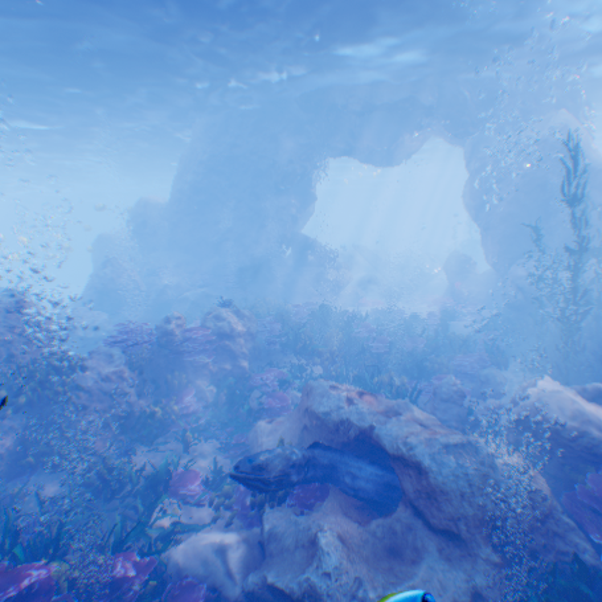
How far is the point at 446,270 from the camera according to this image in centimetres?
2860

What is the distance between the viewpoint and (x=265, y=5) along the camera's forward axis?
13.7 meters

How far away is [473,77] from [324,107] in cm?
776

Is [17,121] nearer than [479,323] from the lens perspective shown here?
No

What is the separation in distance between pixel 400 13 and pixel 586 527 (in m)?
15.8

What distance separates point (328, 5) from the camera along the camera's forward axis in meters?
13.8

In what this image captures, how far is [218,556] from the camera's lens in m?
7.86

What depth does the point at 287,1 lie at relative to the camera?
1345 centimetres

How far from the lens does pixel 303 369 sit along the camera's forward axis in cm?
1488

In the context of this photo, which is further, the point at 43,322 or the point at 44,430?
the point at 43,322

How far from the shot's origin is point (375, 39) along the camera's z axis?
1632cm

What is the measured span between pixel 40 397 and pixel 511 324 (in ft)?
60.6

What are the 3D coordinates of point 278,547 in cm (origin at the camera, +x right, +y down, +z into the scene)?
(-38, 449, 771)

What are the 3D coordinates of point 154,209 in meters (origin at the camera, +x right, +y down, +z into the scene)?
(-9.63, -6.06, 29.28)

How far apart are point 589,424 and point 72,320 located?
21.8 meters

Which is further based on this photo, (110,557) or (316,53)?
(316,53)

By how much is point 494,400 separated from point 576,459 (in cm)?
332

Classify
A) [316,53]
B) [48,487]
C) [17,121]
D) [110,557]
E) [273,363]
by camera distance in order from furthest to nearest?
[17,121]
[316,53]
[273,363]
[48,487]
[110,557]

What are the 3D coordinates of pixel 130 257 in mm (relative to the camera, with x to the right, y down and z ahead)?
(-12789, -3286, 33486)

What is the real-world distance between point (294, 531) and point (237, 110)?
23.5 meters

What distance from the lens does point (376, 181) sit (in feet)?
244

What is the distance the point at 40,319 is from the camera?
12.3 m

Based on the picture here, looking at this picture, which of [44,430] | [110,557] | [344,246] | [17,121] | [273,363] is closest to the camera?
[110,557]
